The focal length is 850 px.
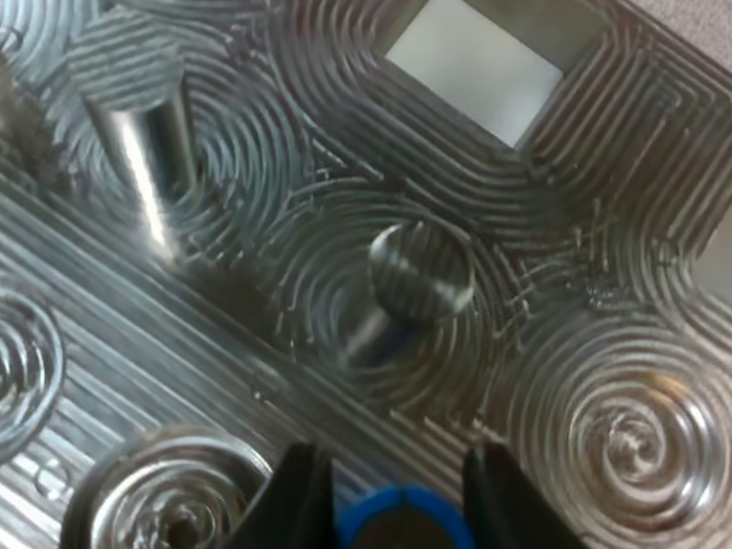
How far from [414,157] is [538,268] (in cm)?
3.5

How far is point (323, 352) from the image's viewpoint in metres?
0.166

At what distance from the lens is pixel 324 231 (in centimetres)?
17.2

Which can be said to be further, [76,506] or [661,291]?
[661,291]

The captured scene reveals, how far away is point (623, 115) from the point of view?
19.0cm

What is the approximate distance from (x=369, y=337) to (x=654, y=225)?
6.8 centimetres

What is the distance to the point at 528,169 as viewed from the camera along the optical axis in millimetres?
183

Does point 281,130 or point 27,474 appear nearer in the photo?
point 27,474

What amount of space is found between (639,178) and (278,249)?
80mm

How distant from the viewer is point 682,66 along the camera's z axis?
0.195m

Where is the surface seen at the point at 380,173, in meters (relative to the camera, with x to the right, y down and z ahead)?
(0.003, -0.021, 0.177)

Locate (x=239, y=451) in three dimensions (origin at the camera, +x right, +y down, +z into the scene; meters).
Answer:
(-0.024, 0.033, 0.160)

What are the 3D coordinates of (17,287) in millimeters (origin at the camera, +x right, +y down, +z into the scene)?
(-65, 2, 160)

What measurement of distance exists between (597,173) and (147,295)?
9.8 centimetres

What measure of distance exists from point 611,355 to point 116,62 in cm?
11.1

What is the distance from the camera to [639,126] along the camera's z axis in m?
0.190

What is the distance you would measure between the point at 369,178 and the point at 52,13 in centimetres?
7.3

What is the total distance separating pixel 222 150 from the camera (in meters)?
0.172

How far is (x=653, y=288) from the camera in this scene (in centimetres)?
18.1

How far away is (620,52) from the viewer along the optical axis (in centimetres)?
19.4

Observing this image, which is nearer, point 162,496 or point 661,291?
point 162,496
